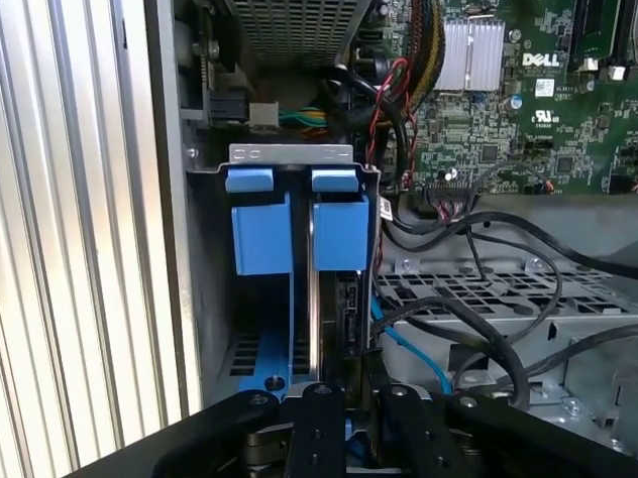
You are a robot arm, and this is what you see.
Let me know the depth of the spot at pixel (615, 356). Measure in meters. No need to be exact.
about 0.20 meters
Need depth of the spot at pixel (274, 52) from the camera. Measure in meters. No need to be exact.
about 0.21 meters
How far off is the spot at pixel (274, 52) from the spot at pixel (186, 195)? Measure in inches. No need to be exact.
about 5 inches
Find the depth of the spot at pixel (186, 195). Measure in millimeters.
about 131 millimeters
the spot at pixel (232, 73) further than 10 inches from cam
nope
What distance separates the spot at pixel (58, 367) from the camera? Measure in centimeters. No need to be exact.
about 30 centimeters
